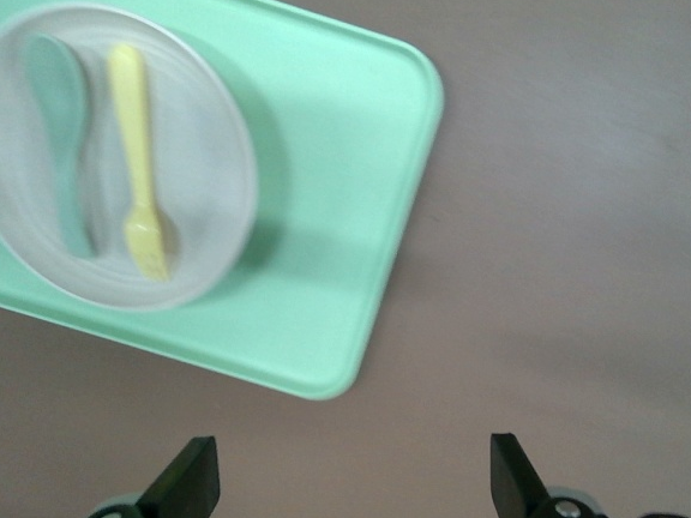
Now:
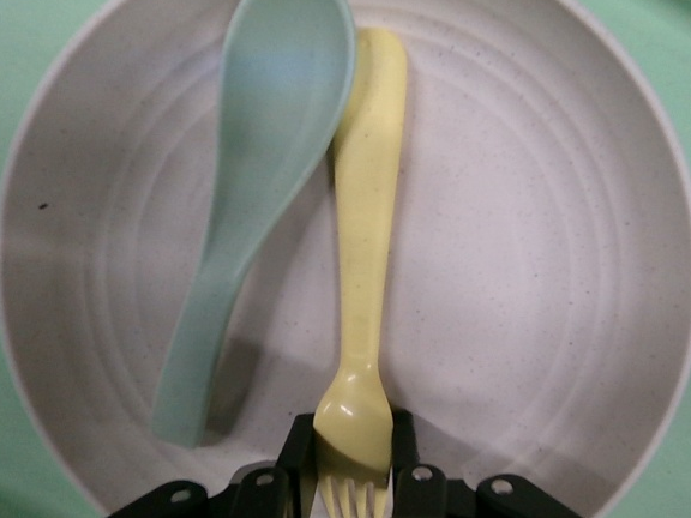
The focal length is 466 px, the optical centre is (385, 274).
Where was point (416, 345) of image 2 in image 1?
[163, 182]
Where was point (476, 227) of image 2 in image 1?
[168, 119]
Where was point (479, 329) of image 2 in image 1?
[187, 168]
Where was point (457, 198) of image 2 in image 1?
[155, 107]
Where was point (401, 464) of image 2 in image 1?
on the gripper
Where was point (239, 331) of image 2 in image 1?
[86, 193]
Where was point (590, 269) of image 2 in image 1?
[225, 127]
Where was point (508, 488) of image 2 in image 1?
on the gripper
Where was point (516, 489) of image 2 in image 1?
on the gripper
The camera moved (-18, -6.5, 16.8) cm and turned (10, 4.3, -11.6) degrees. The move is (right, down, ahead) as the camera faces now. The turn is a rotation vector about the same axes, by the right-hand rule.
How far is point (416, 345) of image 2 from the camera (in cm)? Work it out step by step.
Same point in image 1: (163, 182)
Lens distortion: small
Corrected for the turn = (163, 182) rotated by (-10, -4.3, 11.6) degrees = (141, 216)
Shift in x = 141 - 416 = -275 px
Pixels from centre = 141 - 385 = -244 px
Depth = (focal length · move right - pixels from centre · move ahead) / shift = (466 · (-18) - (-244) · 16.8) / (-275) = (-8388 - (-4099.2)) / (-275) = -4288.8 / (-275) = 15.6 cm
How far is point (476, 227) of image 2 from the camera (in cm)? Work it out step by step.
Same point in image 1: (168, 119)
Lens distortion: small
Corrected for the turn = (168, 119) rotated by (-10, -4.3, 11.6) degrees = (164, 158)
Shift in x = 164 - 476 = -312 px
Pixels from centre = 164 - 385 = -221 px
Depth = (focal length · move right - pixels from centre · move ahead) / shift = (466 · (-18) - (-221) · 16.8) / (-312) = (-8388 - (-3712.8)) / (-312) = -4675.2 / (-312) = 15.0 cm
